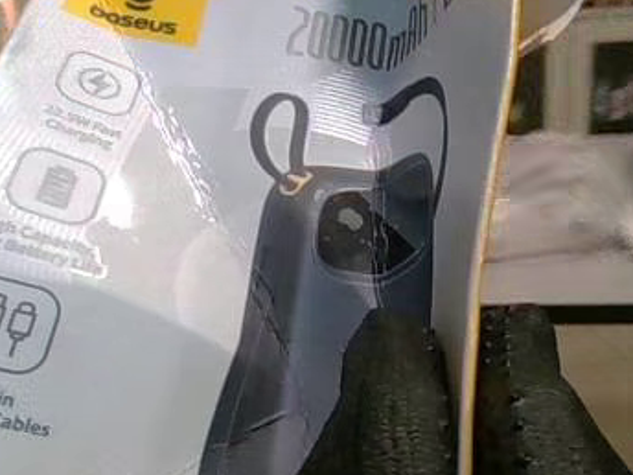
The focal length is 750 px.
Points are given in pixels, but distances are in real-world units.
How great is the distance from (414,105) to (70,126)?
6.0 cm

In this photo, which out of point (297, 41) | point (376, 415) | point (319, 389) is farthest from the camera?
point (297, 41)

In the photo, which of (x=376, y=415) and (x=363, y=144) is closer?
(x=376, y=415)

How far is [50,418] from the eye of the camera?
0.372ft

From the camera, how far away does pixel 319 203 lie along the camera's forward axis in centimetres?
13.3

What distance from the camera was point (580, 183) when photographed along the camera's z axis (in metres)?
0.643

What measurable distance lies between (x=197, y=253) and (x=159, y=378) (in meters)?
0.023

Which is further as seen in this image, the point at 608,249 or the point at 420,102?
the point at 608,249

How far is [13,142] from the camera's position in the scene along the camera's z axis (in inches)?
5.23

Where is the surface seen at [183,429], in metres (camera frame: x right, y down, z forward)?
(-0.020, 0.030, 0.115)

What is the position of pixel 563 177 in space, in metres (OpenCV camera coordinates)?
(0.218, -0.053, 0.647)

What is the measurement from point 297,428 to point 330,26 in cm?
7.7

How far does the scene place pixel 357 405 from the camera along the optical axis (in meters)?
0.068

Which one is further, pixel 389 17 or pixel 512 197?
pixel 512 197

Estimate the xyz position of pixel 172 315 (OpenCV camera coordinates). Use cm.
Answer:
(-2.3, 1.3, 12.5)

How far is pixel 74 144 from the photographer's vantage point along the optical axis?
135 mm

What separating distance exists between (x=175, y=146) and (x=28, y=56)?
0.030m

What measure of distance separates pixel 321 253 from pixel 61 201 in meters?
0.044

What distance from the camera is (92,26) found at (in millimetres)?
147

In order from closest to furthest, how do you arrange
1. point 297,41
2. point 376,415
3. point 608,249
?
point 376,415 → point 297,41 → point 608,249

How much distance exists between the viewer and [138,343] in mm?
121

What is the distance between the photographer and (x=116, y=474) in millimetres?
111
